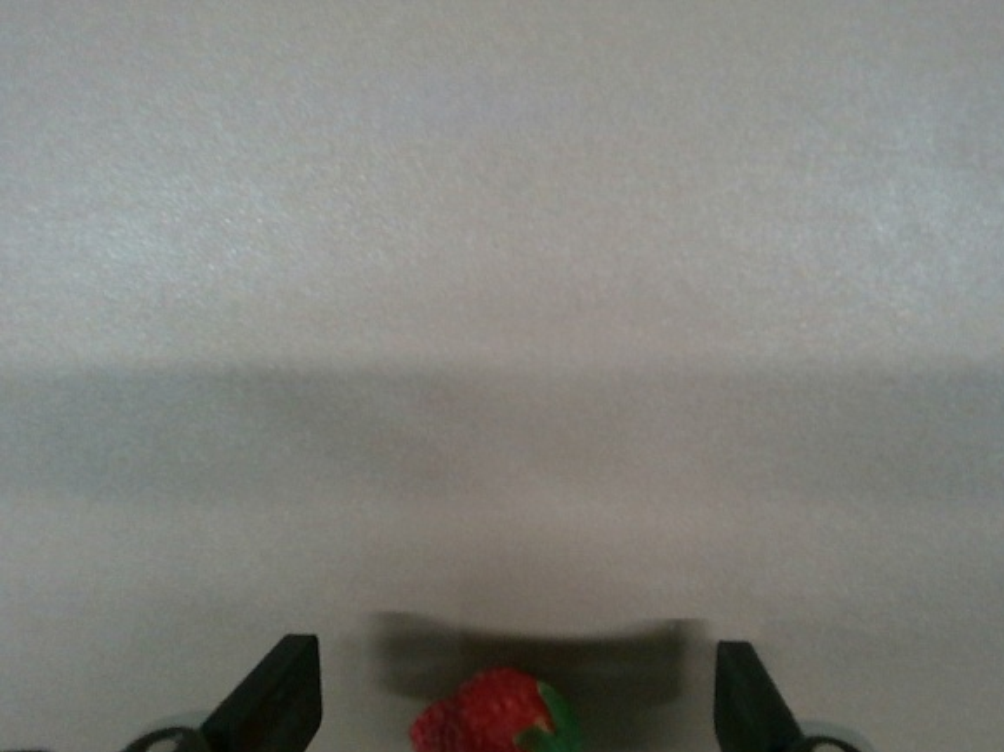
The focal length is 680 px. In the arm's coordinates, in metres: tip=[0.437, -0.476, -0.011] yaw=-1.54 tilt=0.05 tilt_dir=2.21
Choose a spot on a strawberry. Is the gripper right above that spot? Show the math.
Strawberry: at (494, 744)
Where the gripper would land: (519, 678)
Error right in the picture ≈ -0.003 m
Error up in the picture ≈ -0.001 m
Picture right, in the arm's axes = (cos(yaw), sin(yaw)) = (cos(-1.54), sin(-1.54)) = (0.031, -1.000)
Picture up, in the arm's axes = (-sin(yaw), cos(yaw)) = (1.000, 0.031)
Move = error right × picture right + error up × picture up = -0.003 × (0.031, -1.000) + (-0.001) × (1.000, 0.031) = (-0.001, 0.003) m
Goal = tip + move = (0.437, -0.476) + (-0.001, 0.003) = (0.436, -0.473) m
Length of the move = √((-0.001)² + 0.003²) = 0.003 m
Lined up (within 0.02 m)? 0.003 < 0.02, so yes
